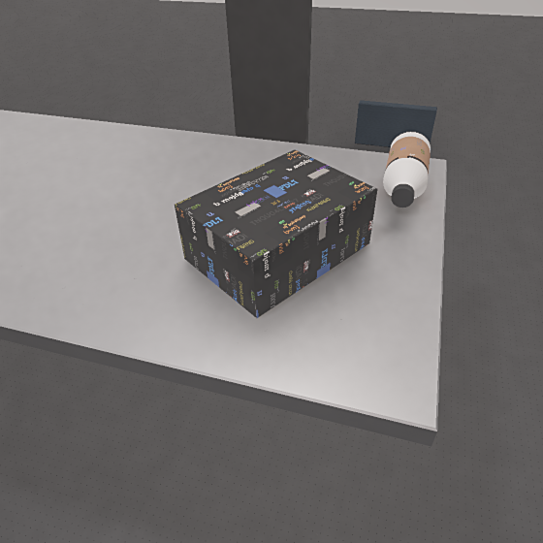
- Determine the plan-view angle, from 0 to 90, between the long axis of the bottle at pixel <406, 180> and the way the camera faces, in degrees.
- approximately 18 deg
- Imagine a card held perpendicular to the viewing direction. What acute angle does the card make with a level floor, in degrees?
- approximately 49 deg
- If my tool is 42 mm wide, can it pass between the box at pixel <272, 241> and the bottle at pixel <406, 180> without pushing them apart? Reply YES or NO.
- YES
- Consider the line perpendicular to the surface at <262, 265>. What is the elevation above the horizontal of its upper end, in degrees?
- approximately 0 deg
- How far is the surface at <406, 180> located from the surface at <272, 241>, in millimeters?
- approximately 256 mm
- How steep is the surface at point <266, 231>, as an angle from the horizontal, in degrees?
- approximately 0 deg
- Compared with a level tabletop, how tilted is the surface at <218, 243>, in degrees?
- approximately 89 deg
